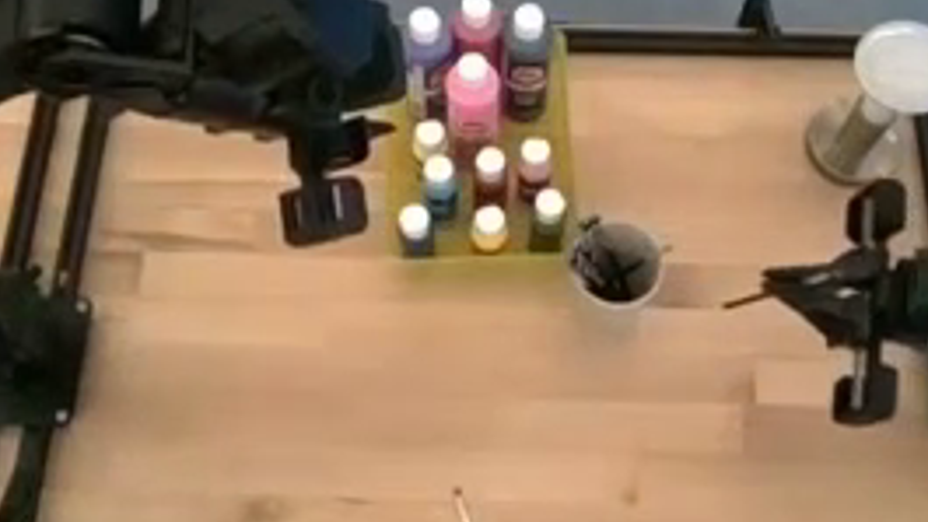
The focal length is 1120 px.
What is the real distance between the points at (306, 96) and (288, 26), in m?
0.098
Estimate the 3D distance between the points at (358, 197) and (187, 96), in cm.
12.4
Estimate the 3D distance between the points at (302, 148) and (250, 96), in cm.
7.3
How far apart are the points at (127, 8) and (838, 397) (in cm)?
59.3
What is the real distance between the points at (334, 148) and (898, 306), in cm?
44.1
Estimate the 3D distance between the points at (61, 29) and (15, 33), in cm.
2.4
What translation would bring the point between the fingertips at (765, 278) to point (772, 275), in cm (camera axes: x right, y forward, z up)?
0.4, -0.4, 0.3
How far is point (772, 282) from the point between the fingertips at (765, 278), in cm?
0.8
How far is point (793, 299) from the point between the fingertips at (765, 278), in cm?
2.6
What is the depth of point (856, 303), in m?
0.828
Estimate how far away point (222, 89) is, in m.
0.590
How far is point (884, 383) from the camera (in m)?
0.805
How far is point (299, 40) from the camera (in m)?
0.537
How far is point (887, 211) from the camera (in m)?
0.848
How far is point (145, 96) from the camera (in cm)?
57.8
